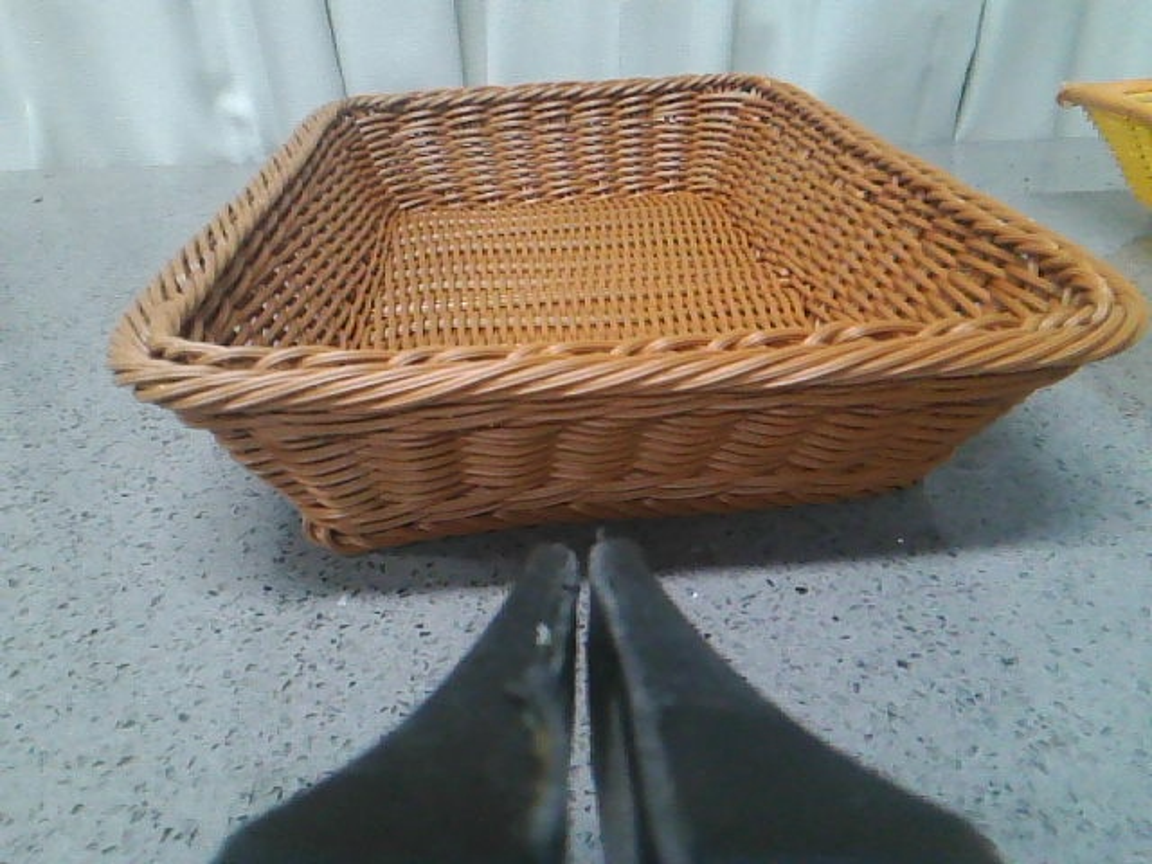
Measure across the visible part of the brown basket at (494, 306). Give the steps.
Actual size ≈ 23.8 cm
Edge pixels: (111, 350), (1074, 246)
Apparent size = √((1074 - 111)² + (350 - 246)²) = 969 px
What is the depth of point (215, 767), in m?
0.181
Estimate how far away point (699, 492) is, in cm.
23.7
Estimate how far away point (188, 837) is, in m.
0.168
